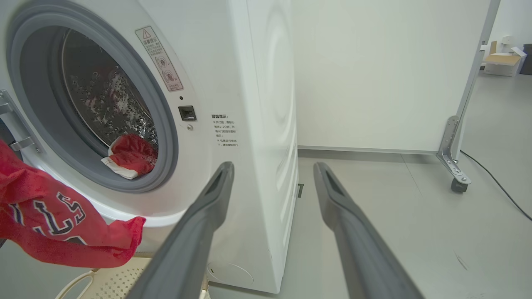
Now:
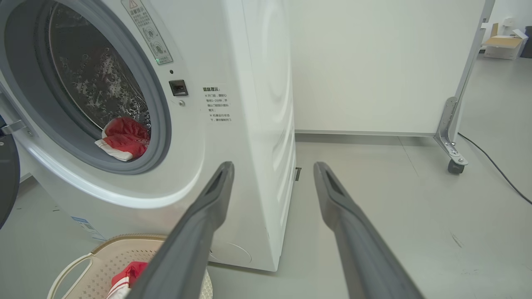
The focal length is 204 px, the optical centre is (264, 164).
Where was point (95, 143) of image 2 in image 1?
[102, 160]
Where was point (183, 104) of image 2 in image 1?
[191, 128]
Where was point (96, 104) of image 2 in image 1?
[103, 120]
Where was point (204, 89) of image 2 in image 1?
[213, 115]
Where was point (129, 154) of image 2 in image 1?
[134, 172]
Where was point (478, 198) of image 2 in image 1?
[482, 218]
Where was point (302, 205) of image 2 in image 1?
[305, 222]
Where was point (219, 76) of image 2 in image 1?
[228, 104]
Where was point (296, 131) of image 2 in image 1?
[299, 147]
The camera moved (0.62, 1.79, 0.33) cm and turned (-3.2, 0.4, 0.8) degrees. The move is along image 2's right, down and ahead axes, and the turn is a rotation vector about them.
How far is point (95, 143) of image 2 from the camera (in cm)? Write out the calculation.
Match in image 1: (102, 160)
Lens distortion: small
With the camera's turn undone = (102, 160) rotated by (3.2, -0.4, -0.8) degrees = (99, 151)
Disparity in y = 151 − 143 = 8 px, too small to triangulate
Depth ≈ 43.2 cm
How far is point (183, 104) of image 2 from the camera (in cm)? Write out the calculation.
Match in image 1: (191, 128)
Lens distortion: small
With the camera's turn undone = (191, 128) rotated by (3.2, -0.4, -0.8) degrees = (188, 117)
Disparity in y = 117 − 104 = 13 px
Pixels from centre = 117 − 164 = -47 px
Depth = (focal length × move down − pixels from centre × move ahead) ÷ disparity = (204 × 1.79 − (-47) × 0.33) ÷ 13 = (365.16 − (-15.51)) ÷ 13 = 380.67 ÷ 13 = 29.3 cm
